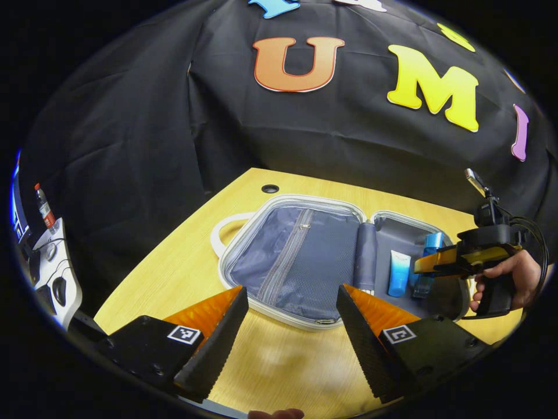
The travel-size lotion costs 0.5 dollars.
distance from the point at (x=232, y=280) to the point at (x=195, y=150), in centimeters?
55.9

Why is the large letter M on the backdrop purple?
The large letter M is not purple; it is yellow.

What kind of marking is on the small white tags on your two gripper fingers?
A black-and-white square marker

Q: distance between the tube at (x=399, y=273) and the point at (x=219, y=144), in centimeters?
69.9

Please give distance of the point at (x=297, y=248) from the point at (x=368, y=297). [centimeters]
18.5

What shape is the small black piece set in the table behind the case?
Round

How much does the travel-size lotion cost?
0.5 dollars

